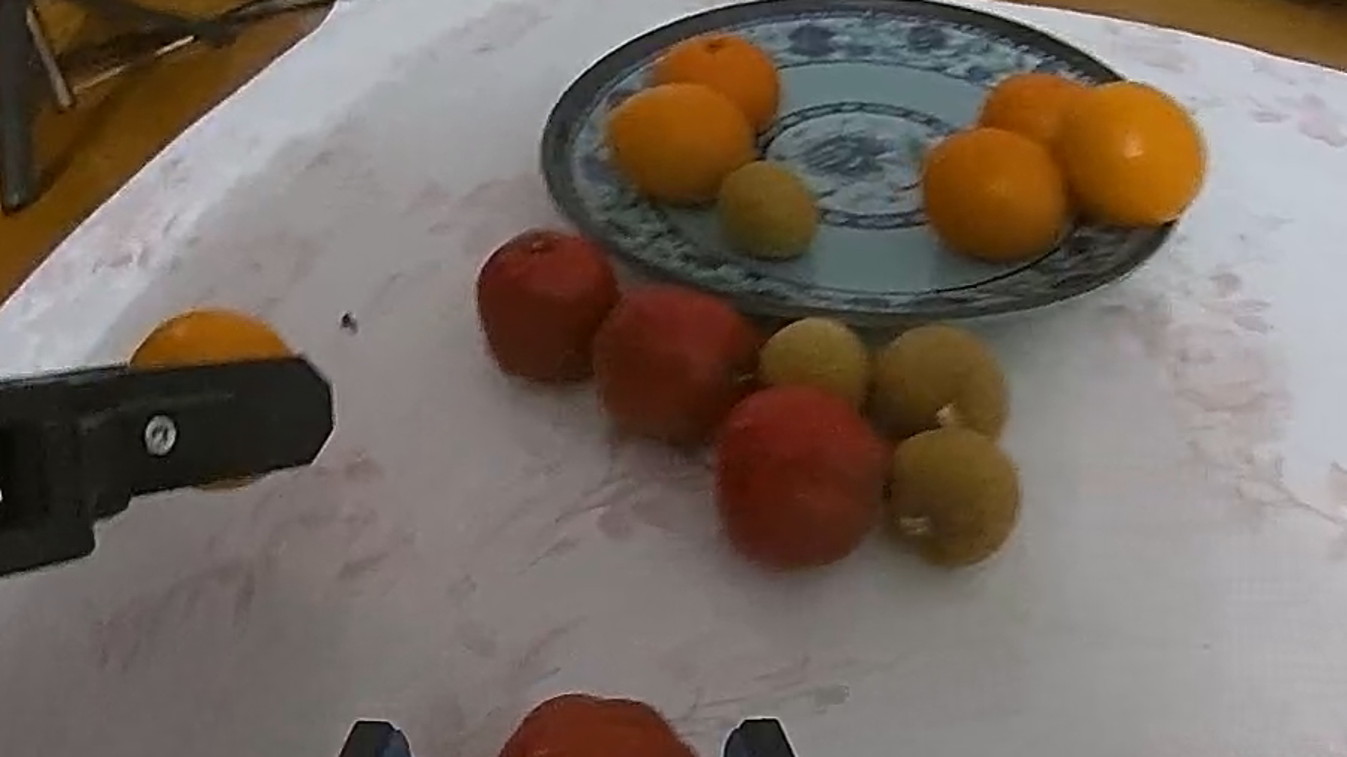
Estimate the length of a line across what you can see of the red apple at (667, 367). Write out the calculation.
Physical span ≈ 3.2 cm
Endpoints: (625, 432), (713, 299)
Span in pixels = √((713 - 625)² + (432 - 299)²) = 159 px
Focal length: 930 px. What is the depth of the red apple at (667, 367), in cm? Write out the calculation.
Depth = focal length × physical span / span in pixels = 930 × 3.2 / 159 = 18.7 cm
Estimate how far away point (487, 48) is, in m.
0.340
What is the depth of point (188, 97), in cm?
40.4
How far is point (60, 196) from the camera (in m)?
0.367
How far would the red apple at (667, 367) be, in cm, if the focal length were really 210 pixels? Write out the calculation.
Depth = focal length × physical span / span in pixels = 210 × 3.2 / 159 = 4.2 cm
